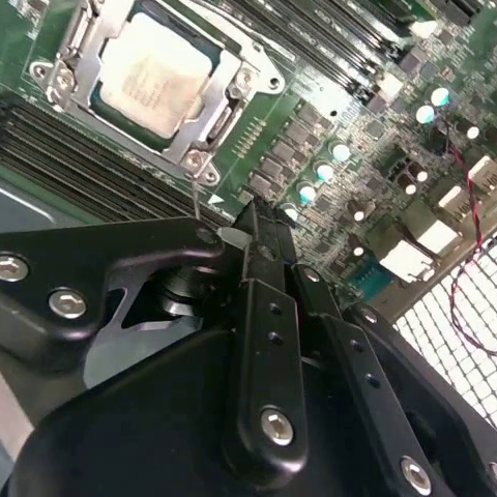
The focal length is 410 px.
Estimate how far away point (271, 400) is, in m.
0.07
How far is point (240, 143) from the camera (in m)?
0.20
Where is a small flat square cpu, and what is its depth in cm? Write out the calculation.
Location: (154, 78)
Endpoints: (126, 117), (180, 36)
Apparent size = √((180 − 126)² + (117 − 36)²) = 97 px
Physical size ≈ 4.4 cm
Distance from the camera = focal length × physical size ÷ apparent size = 410 × 4.4 ÷ 97 = 18.6 cm
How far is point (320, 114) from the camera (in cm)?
19.4
